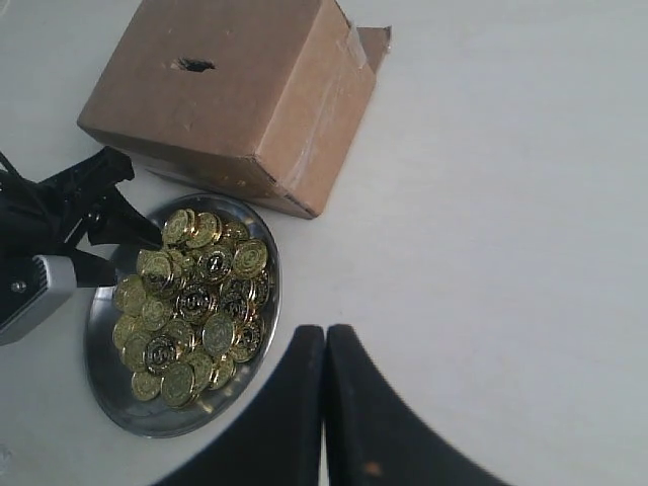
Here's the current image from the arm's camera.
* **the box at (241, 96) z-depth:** 0.348m
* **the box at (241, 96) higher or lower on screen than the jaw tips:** higher
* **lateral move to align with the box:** 0.053m left
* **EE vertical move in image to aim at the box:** up
